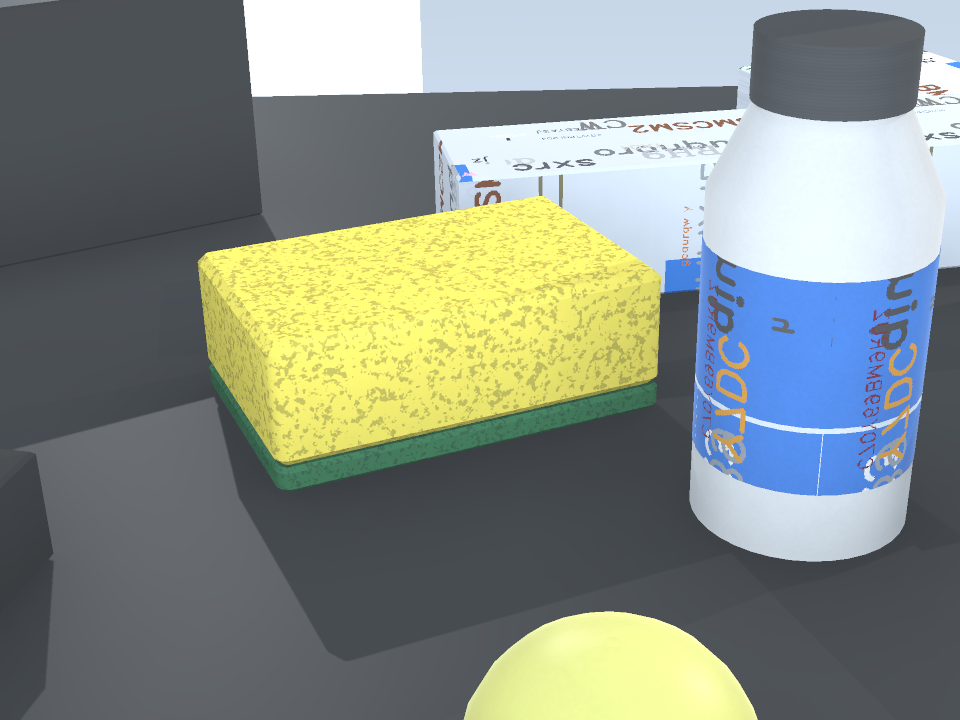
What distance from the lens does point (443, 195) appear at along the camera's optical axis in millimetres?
408

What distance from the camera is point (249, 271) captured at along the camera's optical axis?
1.083 feet

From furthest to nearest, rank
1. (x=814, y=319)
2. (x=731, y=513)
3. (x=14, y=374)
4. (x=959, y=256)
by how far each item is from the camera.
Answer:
(x=959, y=256) > (x=14, y=374) > (x=731, y=513) > (x=814, y=319)

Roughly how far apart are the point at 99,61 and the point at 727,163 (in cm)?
22.6

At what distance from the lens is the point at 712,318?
0.900 feet

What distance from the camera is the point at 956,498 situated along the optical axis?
301mm

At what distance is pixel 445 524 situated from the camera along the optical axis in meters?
0.30

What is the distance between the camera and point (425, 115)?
1.854ft

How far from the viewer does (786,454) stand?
0.27 metres

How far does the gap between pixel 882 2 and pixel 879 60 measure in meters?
4.28

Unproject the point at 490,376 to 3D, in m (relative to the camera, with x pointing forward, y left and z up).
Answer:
(0.317, -0.002, -0.004)

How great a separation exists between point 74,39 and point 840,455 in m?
0.26

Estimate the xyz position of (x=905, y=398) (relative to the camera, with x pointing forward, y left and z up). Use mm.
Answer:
(272, -80, -7)

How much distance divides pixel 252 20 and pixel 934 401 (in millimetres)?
1325

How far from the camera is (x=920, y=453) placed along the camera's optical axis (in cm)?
31.8

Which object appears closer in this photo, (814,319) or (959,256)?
(814,319)

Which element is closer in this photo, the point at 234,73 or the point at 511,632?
the point at 511,632
